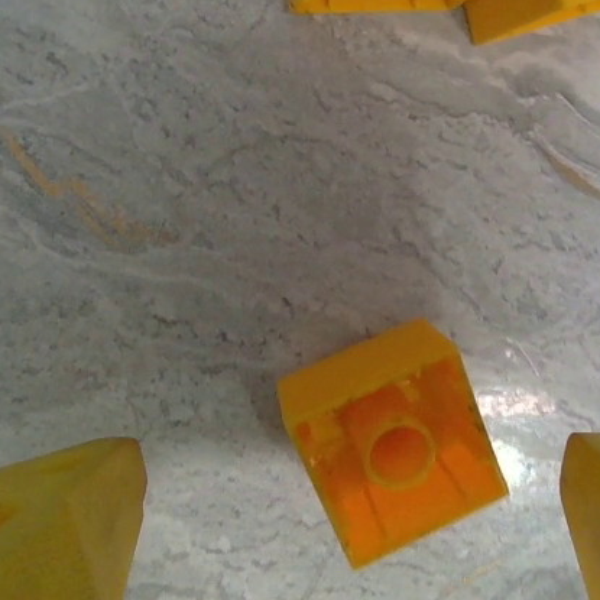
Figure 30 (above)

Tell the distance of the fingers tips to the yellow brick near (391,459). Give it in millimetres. approx. 11 millimeters
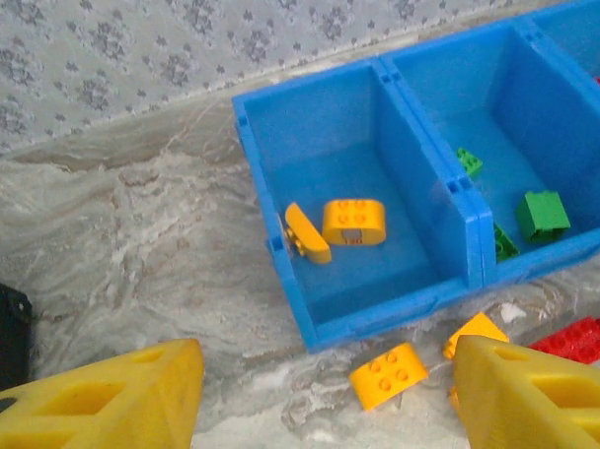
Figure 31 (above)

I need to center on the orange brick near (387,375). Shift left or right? right
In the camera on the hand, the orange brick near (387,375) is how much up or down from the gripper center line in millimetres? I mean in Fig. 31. 188 millimeters down
